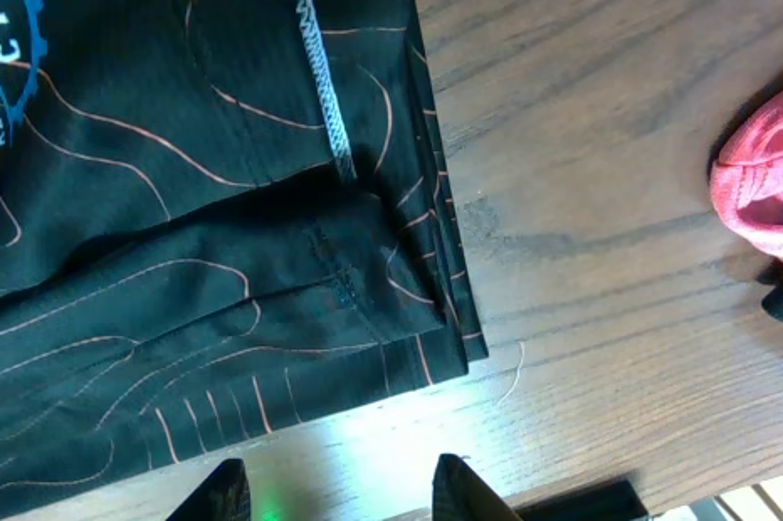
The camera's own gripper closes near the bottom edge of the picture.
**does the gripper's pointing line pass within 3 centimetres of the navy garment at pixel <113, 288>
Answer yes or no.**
no

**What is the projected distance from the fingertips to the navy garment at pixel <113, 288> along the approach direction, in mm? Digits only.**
52

